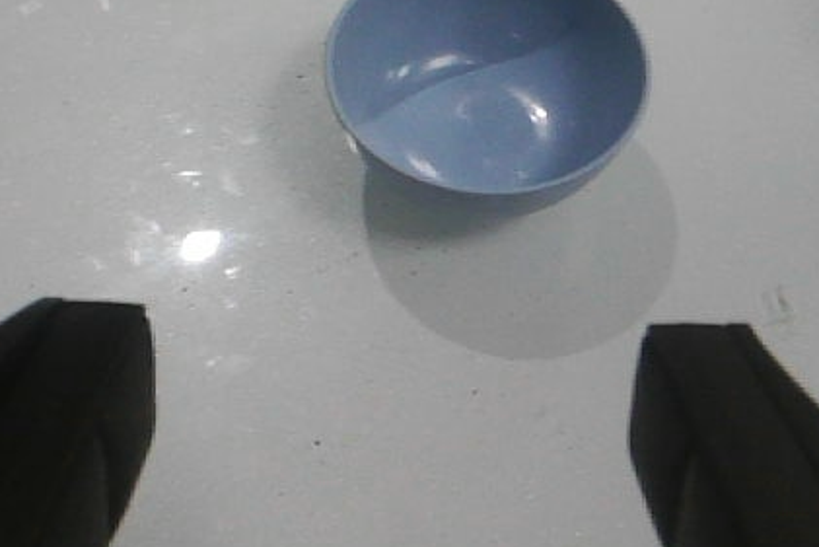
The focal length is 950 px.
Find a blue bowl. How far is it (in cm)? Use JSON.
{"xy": [489, 72], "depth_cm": 45.6}
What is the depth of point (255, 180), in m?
0.427
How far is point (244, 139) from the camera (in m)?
0.441
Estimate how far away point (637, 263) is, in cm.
40.4
